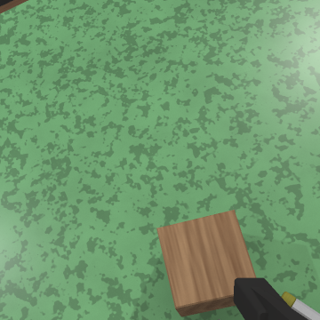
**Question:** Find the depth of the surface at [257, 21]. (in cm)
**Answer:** 47.5 centimeters.

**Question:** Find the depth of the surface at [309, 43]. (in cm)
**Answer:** 45.5 centimeters.

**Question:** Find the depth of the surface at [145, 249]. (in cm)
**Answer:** 38.6 centimeters.

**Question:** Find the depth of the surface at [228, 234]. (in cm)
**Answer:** 32.4 centimeters.

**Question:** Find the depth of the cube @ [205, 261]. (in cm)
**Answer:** 31.8 centimeters.

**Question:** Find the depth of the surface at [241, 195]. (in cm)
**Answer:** 39.7 centimeters.

